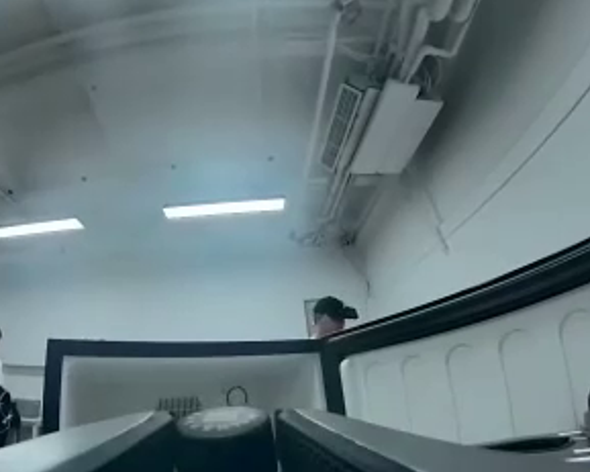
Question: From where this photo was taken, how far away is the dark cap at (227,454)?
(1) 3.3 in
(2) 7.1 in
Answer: 1

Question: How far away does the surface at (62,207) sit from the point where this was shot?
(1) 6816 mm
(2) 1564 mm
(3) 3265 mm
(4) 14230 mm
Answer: 3

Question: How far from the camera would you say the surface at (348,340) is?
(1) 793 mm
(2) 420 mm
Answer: 2

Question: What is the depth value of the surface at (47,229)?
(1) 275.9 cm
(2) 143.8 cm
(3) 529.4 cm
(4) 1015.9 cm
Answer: 1

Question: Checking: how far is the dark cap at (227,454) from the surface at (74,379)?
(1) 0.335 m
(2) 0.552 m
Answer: 1

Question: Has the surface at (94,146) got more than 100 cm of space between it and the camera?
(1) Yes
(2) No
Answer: 1

